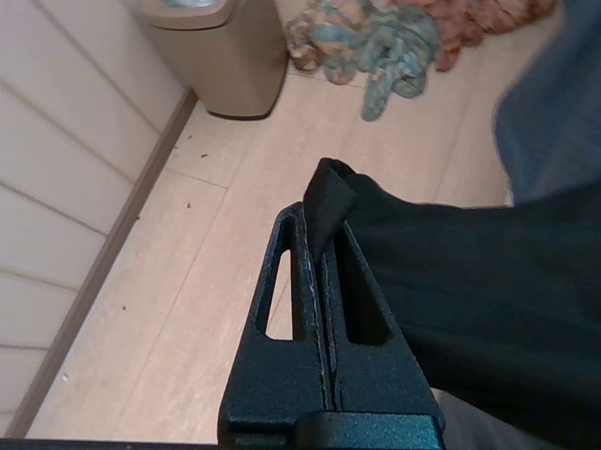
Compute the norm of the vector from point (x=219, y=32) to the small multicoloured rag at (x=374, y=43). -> 368 mm
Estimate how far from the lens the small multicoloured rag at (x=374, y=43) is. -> 923 mm
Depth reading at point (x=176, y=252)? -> 876 mm
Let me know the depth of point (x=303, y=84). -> 967 mm
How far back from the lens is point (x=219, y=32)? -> 736 mm
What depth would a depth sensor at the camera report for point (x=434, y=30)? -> 907 mm
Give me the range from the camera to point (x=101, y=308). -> 862 mm
